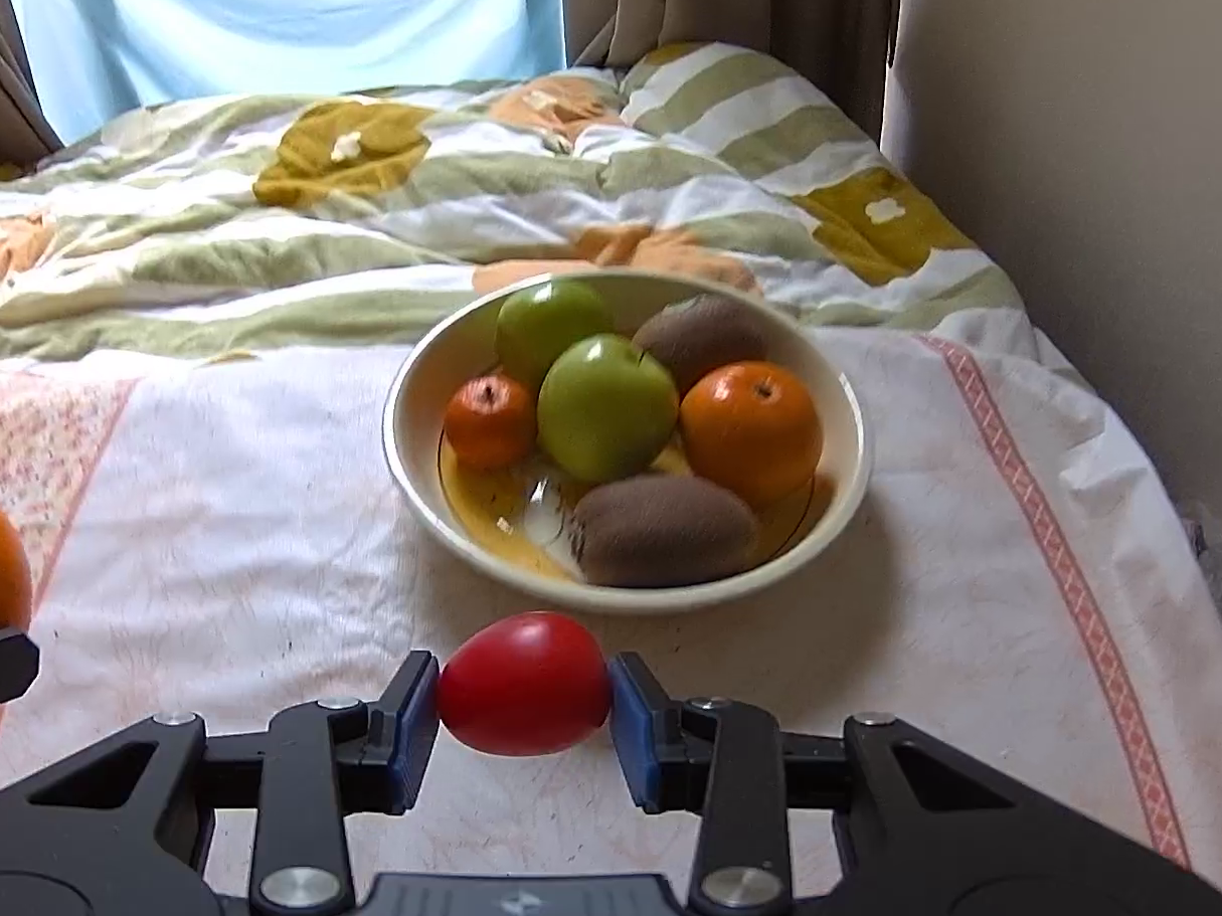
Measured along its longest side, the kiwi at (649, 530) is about 2.5 in.
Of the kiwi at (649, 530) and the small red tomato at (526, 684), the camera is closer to the small red tomato.
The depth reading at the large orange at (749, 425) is 10.6 in.
